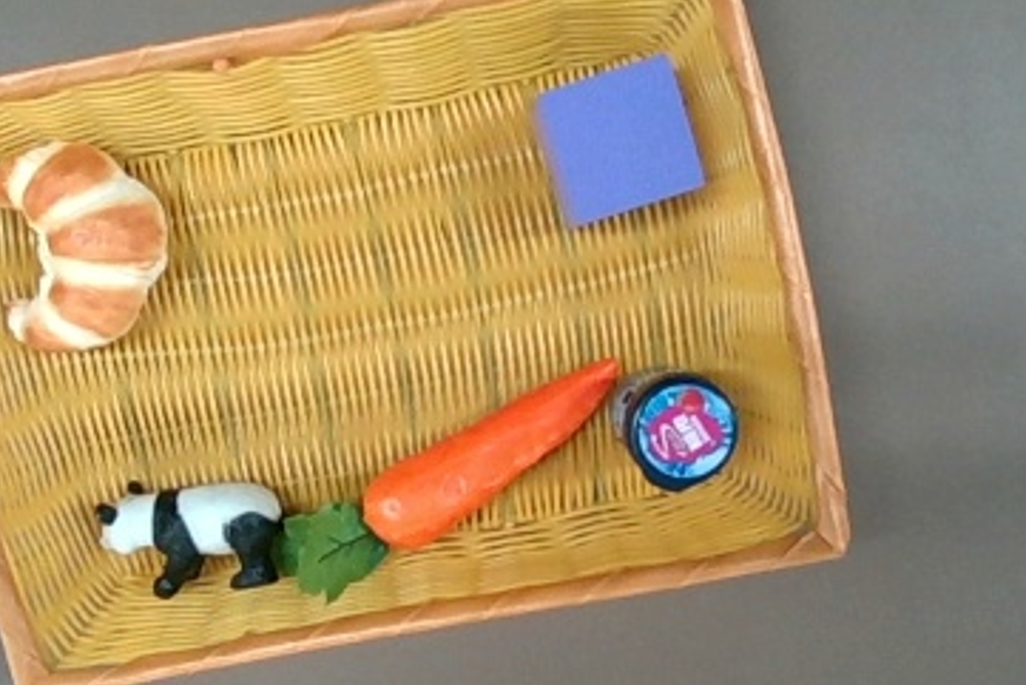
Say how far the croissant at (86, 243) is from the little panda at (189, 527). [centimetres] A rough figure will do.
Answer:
14 cm
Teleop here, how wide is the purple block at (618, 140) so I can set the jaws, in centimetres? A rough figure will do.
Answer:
6 cm
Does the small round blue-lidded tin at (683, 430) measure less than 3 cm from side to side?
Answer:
no
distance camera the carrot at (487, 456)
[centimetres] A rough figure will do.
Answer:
53 cm
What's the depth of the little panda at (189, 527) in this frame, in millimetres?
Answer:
528 mm
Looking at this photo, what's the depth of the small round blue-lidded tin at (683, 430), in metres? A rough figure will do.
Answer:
0.47 m
